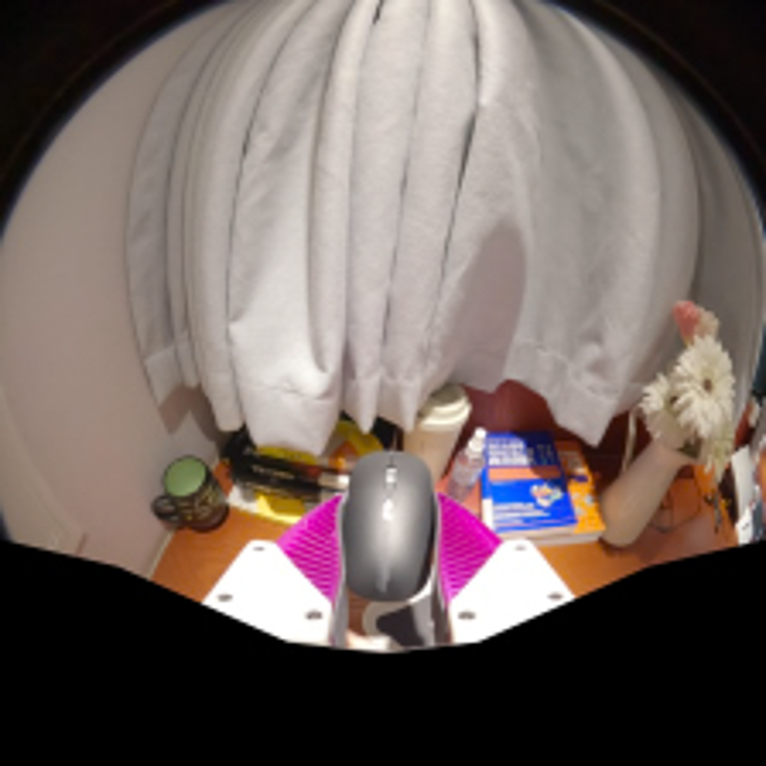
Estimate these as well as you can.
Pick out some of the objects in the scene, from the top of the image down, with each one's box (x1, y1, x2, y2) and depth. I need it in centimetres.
white cup: [404, 383, 472, 482], 36.3 cm
clear spray bottle: [448, 427, 486, 503], 38.7 cm
blue and orange book: [482, 431, 578, 537], 41.2 cm
dark green mug: [150, 455, 229, 530], 32.9 cm

